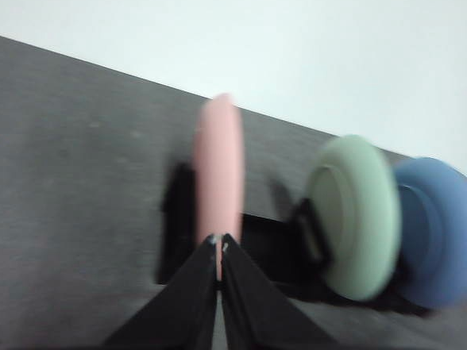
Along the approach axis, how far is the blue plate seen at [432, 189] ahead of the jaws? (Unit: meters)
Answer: It's 0.29 m.
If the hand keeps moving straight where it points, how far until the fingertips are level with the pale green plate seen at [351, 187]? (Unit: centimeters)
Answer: 24 cm in the pointing direction.
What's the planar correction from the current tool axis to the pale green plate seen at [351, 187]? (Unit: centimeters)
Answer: Go 14 cm right and 9 cm down.
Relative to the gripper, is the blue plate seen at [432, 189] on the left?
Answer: No.
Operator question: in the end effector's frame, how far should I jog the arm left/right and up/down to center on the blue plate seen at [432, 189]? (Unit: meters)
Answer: You'd move 0.25 m right and 0.11 m down.
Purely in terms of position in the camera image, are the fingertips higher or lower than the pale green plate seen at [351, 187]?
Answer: In the camera image, the fingertips appear lower than the pale green plate seen at [351, 187].
